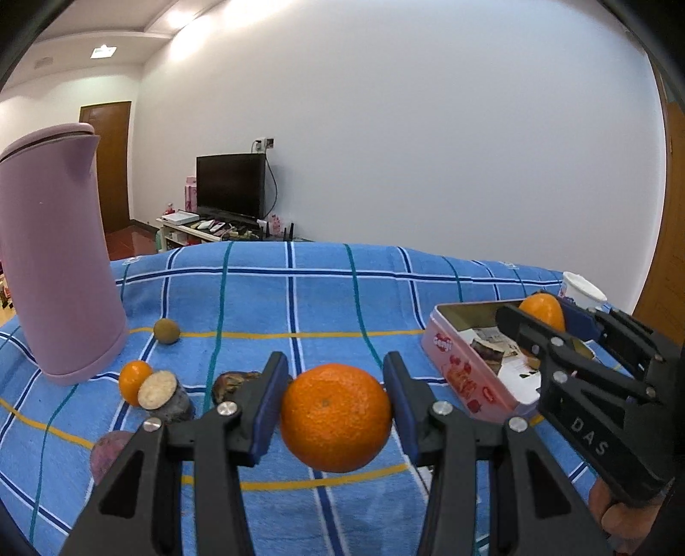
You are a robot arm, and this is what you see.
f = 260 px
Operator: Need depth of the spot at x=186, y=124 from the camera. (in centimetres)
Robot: It's about 187.1 centimetres away.
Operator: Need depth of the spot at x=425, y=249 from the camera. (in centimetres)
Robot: It's about 131.0 centimetres away.
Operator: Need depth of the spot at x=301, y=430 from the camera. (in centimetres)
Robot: It's about 8.5 centimetres away.
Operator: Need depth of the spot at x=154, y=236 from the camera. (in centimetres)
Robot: It's about 278.9 centimetres away.
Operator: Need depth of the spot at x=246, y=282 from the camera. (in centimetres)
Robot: It's about 28.7 centimetres away.
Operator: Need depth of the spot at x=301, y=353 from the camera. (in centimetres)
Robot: It's about 24.5 centimetres away.
